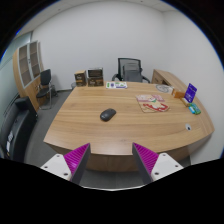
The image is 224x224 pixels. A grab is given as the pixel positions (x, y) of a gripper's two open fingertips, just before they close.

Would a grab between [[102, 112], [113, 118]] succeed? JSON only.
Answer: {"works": true}

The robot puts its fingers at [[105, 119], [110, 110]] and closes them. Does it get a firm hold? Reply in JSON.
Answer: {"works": false, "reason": "too_narrow"}

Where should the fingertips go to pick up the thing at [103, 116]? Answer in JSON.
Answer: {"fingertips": [[98, 117], [109, 120]]}

